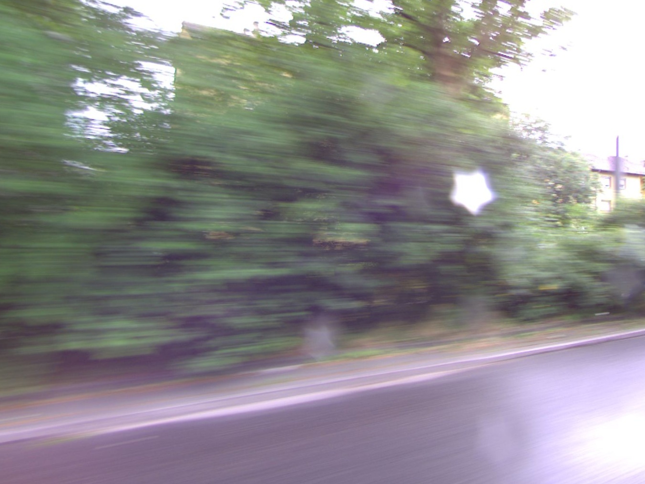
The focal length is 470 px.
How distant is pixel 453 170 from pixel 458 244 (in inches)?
56.3

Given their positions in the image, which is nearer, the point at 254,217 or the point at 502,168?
the point at 254,217

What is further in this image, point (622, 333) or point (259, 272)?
point (622, 333)

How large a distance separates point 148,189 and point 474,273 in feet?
14.9

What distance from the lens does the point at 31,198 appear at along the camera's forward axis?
3871 millimetres

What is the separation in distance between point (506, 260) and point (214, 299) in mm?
4383

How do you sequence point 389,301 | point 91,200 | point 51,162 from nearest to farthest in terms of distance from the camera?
1. point 51,162
2. point 91,200
3. point 389,301

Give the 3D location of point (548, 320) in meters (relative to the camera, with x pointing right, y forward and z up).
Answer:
(3.54, 7.29, -1.18)

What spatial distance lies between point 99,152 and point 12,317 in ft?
9.44

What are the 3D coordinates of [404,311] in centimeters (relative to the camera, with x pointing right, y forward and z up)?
(126, 713, -101)

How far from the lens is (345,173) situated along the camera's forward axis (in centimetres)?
469

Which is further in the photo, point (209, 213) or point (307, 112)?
point (307, 112)

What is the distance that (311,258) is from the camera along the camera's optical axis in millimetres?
4765

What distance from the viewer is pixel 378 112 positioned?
5.25 m

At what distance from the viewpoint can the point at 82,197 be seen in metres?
4.16

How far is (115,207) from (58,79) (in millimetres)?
1163

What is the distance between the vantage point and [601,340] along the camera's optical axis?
6.89 meters

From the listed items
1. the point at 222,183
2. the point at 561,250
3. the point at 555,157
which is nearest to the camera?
the point at 222,183

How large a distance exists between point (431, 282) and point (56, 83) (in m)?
5.19

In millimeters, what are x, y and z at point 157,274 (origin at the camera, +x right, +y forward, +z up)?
(-1446, 4147, -277)

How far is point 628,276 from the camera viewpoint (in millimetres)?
9503

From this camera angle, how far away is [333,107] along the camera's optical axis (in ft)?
15.1

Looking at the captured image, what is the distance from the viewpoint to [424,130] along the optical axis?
5311 millimetres
